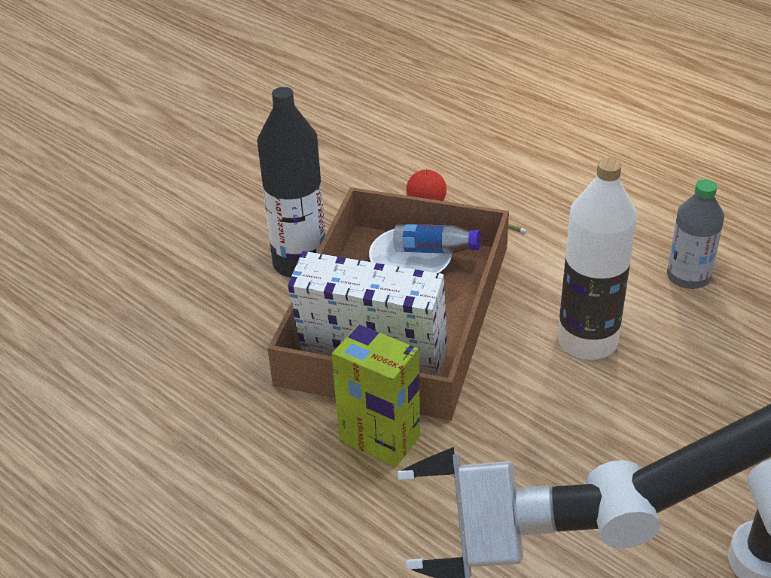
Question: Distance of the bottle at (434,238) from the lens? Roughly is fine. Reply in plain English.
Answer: 1.7 metres.

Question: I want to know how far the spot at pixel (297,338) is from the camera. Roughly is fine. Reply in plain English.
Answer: It's 1.7 metres away.

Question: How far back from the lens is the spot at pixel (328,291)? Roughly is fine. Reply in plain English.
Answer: Approximately 1.5 metres.

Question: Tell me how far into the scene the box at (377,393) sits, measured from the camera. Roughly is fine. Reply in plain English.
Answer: Estimated at 1.4 metres.

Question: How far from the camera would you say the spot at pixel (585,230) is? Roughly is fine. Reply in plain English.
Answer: The camera is 1.5 metres from the spot at pixel (585,230).

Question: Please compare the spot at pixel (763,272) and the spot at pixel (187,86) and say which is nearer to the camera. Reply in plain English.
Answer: It looks like the spot at pixel (763,272) is nearer.

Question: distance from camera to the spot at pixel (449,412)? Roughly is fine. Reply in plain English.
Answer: That's 1.5 metres.

